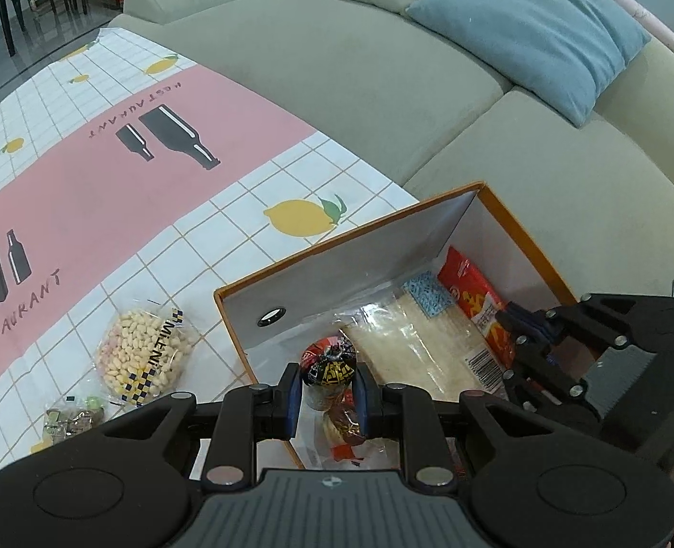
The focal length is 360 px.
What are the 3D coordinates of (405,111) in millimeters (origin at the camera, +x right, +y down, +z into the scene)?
(96, -228, 459)

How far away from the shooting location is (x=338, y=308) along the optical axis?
28.5 cm

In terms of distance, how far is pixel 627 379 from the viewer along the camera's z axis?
0.124 meters

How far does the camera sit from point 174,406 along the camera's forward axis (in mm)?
84

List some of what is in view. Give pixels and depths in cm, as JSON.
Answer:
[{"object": "orange-rimmed cardboard box", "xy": [514, 229], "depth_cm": 23.7}, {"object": "black-yellow sausage stick", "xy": [329, 374], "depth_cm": 12.4}, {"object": "grey-green sofa", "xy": [377, 87], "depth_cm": 47.9}]

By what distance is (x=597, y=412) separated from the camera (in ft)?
0.411

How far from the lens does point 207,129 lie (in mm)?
403

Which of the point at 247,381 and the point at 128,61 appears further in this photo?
the point at 128,61

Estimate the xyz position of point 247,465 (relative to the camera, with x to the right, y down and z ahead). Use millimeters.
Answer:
(-18, 39, 64)

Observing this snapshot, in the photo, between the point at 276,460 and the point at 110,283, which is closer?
the point at 276,460

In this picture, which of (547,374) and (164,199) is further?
(164,199)

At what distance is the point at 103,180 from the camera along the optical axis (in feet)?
1.153

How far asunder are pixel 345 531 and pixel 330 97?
0.501m

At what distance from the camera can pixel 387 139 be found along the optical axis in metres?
0.425

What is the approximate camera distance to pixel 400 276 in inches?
11.88

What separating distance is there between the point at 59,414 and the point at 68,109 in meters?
0.496

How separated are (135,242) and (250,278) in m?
0.206

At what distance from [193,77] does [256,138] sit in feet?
0.666
